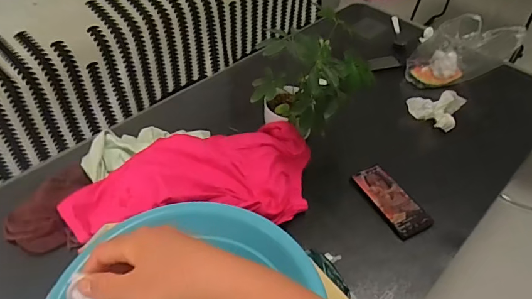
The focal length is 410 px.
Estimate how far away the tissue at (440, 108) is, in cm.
93.6
